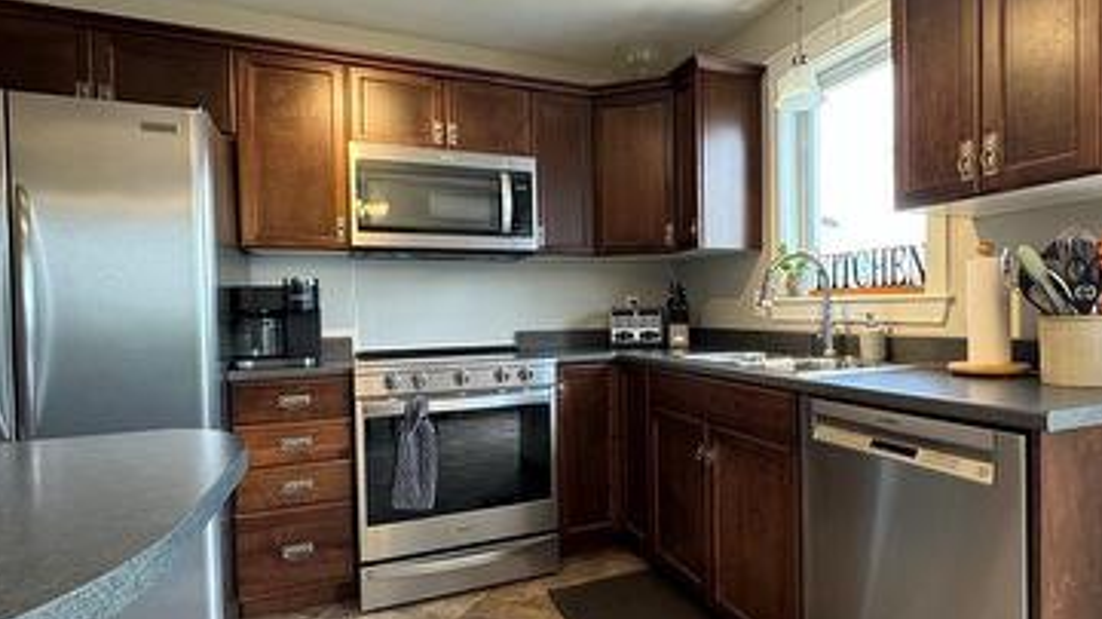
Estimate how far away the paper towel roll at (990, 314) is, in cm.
176.3
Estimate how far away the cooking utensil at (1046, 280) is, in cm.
151.5
